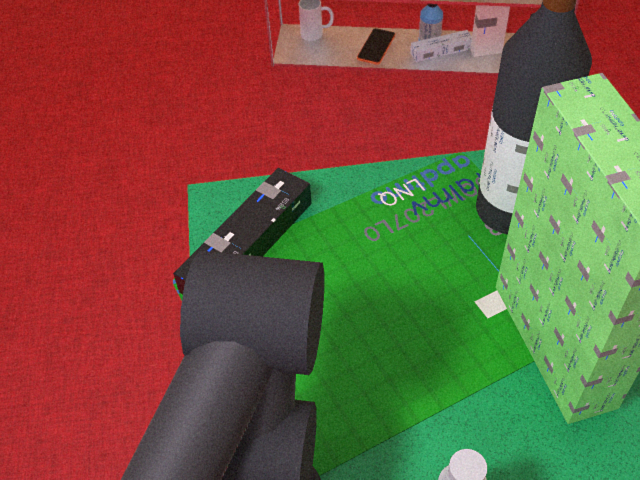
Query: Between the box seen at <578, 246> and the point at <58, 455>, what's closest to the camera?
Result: box seen at <578, 246>
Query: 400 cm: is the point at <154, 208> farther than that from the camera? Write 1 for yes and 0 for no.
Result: 0
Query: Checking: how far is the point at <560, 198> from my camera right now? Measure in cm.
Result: 69.6
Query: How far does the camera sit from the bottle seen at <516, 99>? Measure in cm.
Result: 80.5
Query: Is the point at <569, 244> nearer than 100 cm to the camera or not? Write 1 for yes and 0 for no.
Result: 1
